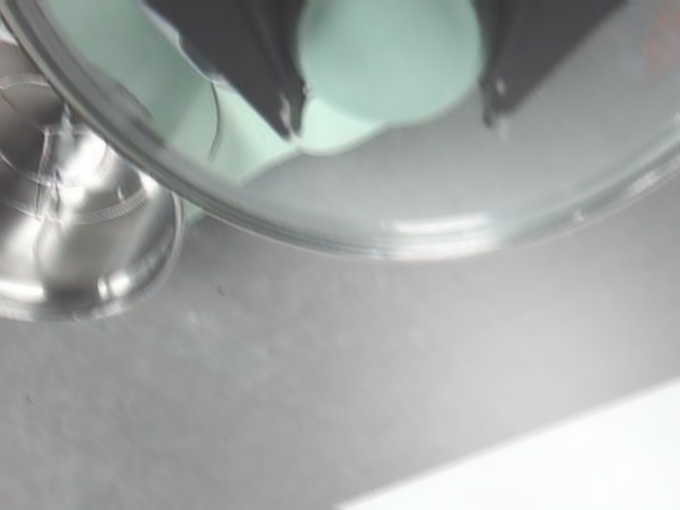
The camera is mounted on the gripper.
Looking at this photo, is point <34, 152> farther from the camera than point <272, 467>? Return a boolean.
False
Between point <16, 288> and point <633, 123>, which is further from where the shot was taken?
point <16, 288>
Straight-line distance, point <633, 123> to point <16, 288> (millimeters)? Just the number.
331
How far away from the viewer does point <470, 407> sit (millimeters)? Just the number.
640
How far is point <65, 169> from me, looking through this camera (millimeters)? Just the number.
411
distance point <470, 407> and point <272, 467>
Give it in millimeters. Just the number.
200
